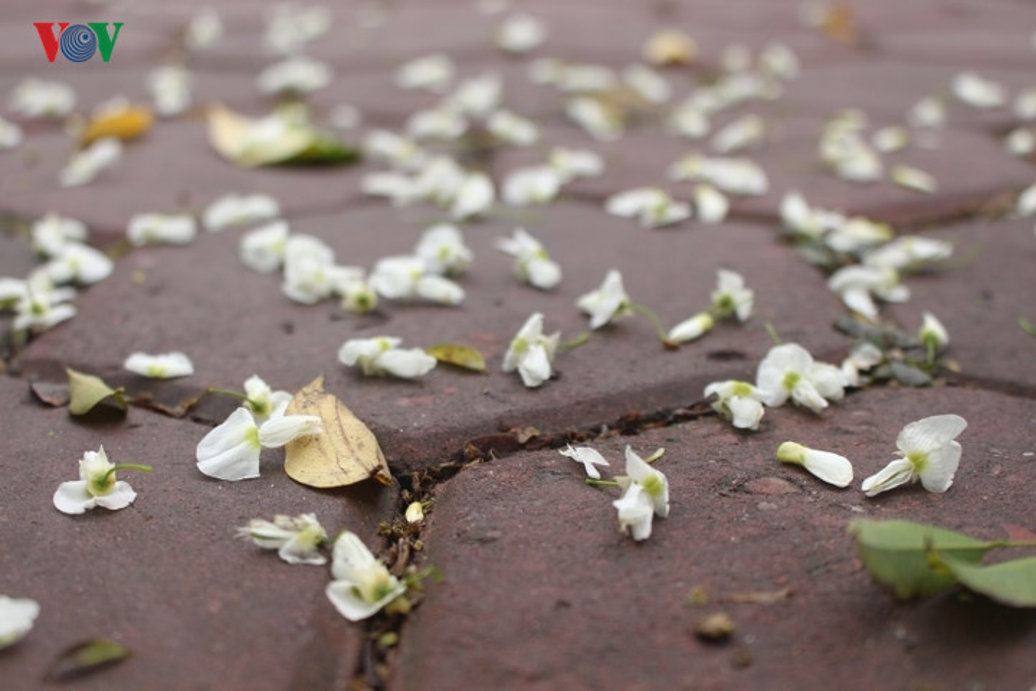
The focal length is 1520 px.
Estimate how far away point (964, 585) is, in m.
0.200
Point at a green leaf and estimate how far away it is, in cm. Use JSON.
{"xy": [911, 554], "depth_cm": 19.8}
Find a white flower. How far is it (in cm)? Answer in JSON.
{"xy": [249, 442], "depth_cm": 23.2}
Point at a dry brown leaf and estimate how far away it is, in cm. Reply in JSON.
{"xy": [333, 444], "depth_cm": 23.5}
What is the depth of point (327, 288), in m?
0.290
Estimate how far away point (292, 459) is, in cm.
23.3
